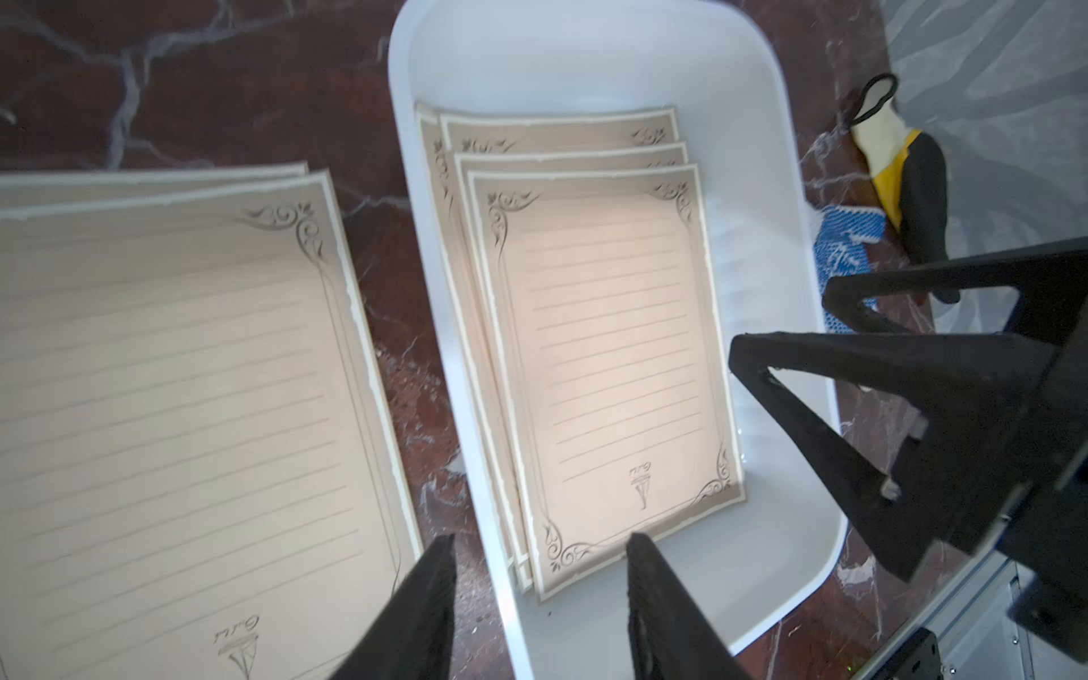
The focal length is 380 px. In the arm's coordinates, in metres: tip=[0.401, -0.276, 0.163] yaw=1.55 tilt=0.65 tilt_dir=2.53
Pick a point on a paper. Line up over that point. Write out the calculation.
Paper: at (591, 244)
Spot straight below the gripper: (472, 471)
Error right in the picture ≈ 0.098 m
Error up in the picture ≈ 0.121 m
Picture right, in the arm's axes = (cos(yaw), sin(yaw)) = (cos(1.55), sin(1.55)) = (0.021, 1.000)
Picture up, in the arm's axes = (-sin(yaw), cos(yaw)) = (-1.000, 0.021)
Move = error right × picture right + error up × picture up = 0.098 × (0.021, 1.000) + 0.121 × (-1.000, 0.021) = (-0.119, 0.101) m
Goal = tip + move = (0.401, -0.276) + (-0.119, 0.101) = (0.282, -0.175) m
Distance to move = √((-0.119)² + 0.101²) = 0.156 m
Lined up before moving (within 0.02 m)? 0.156 ≥ 0.02, so no
